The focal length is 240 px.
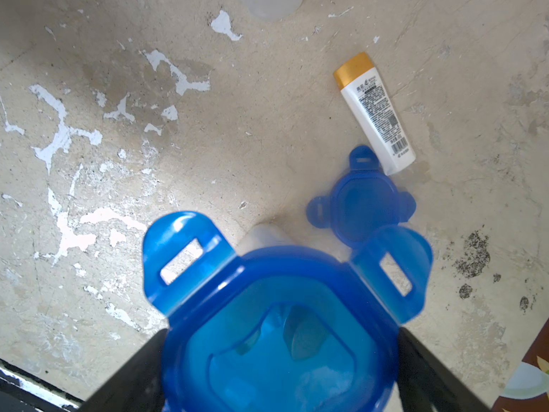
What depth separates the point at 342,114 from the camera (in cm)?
26.4

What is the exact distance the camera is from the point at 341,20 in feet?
0.838

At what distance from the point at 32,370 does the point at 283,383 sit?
30.7 cm

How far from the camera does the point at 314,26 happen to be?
9.93 inches

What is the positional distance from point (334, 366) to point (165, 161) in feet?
0.741

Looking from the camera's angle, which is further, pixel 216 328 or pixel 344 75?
pixel 344 75

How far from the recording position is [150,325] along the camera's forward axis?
10.05 inches

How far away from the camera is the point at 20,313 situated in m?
0.239

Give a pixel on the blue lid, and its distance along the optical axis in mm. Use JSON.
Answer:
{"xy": [272, 344], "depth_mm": 85}

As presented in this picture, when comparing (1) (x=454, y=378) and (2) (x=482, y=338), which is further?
(2) (x=482, y=338)

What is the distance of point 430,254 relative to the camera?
93 millimetres

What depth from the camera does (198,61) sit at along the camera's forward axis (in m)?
0.240

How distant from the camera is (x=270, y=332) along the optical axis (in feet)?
0.277

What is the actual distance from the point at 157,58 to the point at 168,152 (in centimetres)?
8.4

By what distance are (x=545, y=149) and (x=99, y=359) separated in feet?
1.897

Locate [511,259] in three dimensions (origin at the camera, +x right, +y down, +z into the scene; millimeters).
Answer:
(312, 66, 308)

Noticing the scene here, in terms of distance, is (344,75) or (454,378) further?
(344,75)

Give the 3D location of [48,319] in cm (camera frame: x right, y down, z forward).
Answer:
(-22.4, 10.5, 24.2)
